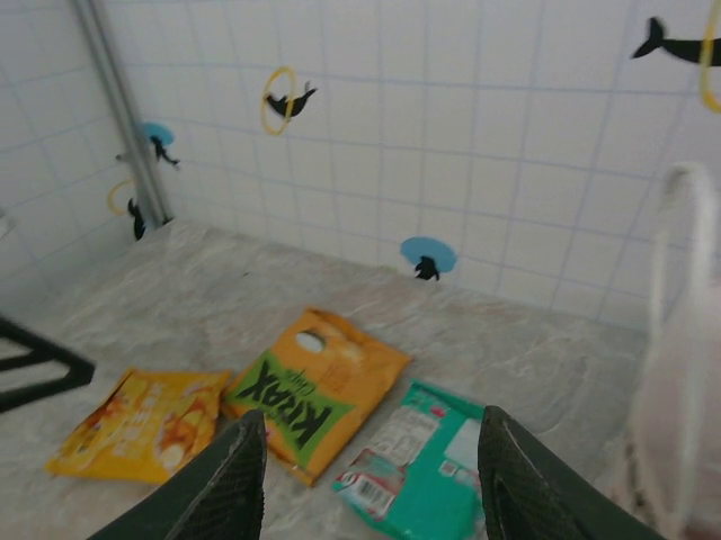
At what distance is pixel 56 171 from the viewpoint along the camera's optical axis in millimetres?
720

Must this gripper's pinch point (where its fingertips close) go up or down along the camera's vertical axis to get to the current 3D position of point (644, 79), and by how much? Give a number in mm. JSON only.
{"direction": "up", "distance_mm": 227}

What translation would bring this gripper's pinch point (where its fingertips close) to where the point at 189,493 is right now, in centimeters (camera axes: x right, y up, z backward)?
(-2.6, 0.4, 3.4)

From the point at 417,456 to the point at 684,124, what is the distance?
0.422 metres

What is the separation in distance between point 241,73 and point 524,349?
0.555 meters

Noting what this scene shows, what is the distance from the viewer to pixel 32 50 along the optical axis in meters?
0.649

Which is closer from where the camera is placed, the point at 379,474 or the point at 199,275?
the point at 379,474

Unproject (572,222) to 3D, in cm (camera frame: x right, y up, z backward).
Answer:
(25.9, 6.0, -54.6)

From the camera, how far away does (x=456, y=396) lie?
1.488 ft

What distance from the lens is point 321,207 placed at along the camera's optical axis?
0.719 m

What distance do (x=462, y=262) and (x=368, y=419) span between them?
0.286m

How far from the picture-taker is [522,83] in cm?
48.9

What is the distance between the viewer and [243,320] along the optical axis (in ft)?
2.010

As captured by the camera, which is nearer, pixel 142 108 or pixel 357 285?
pixel 357 285

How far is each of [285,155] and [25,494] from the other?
0.524 metres

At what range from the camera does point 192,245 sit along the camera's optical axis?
784mm

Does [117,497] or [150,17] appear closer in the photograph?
[117,497]

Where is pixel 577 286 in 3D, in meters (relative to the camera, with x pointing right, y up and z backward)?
(0.285, -0.021, -0.588)

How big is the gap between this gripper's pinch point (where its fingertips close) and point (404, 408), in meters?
0.367

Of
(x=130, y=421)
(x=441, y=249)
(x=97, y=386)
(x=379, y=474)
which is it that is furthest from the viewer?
(x=441, y=249)

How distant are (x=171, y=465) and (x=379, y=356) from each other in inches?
9.08

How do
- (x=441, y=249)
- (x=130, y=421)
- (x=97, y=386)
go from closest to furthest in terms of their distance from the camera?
(x=130, y=421), (x=97, y=386), (x=441, y=249)

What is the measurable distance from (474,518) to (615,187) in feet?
1.266

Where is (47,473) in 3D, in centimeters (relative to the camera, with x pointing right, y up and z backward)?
(-31.7, -20.3, -43.6)

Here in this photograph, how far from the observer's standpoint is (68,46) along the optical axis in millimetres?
689

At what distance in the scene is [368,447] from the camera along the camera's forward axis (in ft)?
1.357

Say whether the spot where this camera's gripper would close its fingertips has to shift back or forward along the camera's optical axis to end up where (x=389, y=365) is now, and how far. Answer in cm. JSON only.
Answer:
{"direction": "forward", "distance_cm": 38.7}
